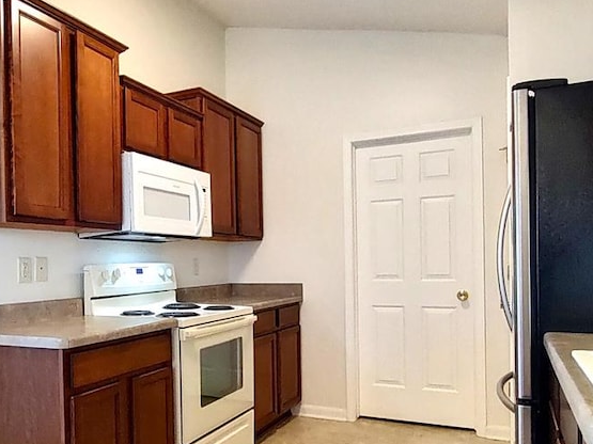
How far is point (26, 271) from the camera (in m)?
2.44
